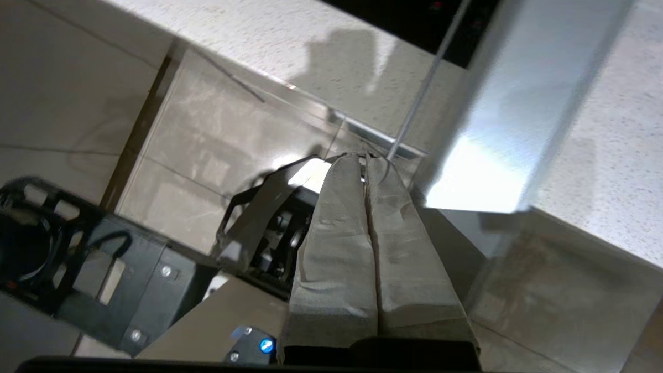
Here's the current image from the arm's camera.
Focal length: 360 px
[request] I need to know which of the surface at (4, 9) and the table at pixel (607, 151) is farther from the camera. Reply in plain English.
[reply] Probably the surface at (4, 9).
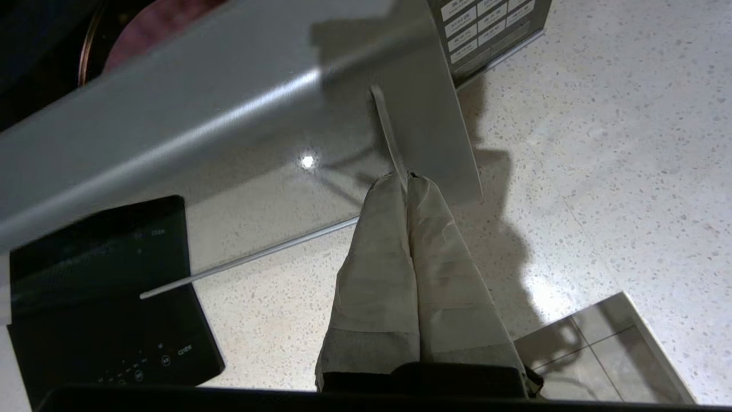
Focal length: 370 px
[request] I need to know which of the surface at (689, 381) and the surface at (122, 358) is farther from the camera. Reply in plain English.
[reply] Probably the surface at (122, 358).
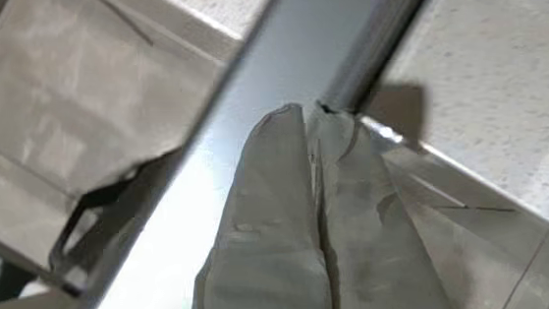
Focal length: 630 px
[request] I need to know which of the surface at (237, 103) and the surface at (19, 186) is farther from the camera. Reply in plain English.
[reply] Probably the surface at (19, 186).
